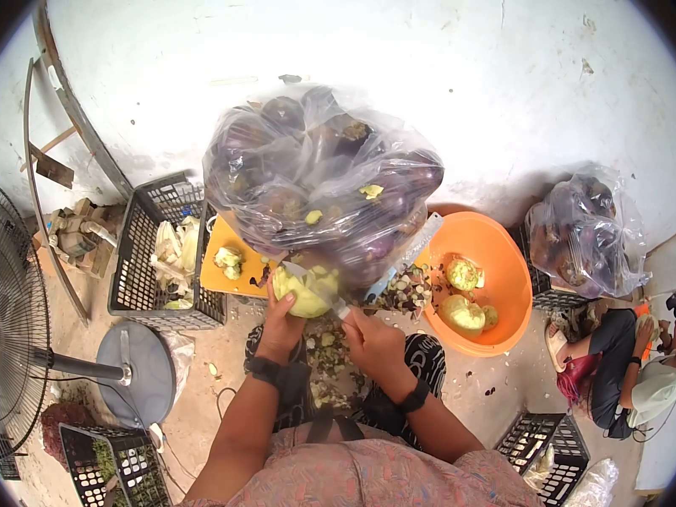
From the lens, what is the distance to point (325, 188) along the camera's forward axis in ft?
1.40

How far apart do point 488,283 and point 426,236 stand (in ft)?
1.56

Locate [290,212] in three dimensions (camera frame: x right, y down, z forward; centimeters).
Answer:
(-7.7, -6.6, 41.6)

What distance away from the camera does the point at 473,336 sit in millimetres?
759

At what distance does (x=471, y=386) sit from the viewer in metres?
0.78

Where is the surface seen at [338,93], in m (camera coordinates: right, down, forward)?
(0.001, -0.300, 0.419)

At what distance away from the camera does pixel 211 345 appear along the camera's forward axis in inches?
30.45

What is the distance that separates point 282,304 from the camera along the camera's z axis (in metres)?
0.38

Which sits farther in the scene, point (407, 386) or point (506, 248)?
point (506, 248)

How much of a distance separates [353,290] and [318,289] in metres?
0.25

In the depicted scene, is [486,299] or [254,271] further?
[486,299]

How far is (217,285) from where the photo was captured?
1.927ft

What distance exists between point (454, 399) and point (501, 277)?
0.50 meters

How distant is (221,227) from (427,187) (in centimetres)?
52.0

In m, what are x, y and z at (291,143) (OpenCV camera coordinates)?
(-0.082, -0.196, 0.431)

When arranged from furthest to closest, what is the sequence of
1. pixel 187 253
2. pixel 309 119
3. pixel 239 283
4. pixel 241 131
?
pixel 187 253 → pixel 239 283 → pixel 309 119 → pixel 241 131

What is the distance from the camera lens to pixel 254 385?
333 millimetres

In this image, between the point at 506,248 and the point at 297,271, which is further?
the point at 506,248

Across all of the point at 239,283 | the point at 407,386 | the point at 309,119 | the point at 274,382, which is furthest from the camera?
the point at 239,283

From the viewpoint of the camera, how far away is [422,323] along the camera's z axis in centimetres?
89.3

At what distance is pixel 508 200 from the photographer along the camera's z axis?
91.4cm

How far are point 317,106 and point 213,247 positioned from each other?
0.43 meters

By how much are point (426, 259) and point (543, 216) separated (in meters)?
0.47
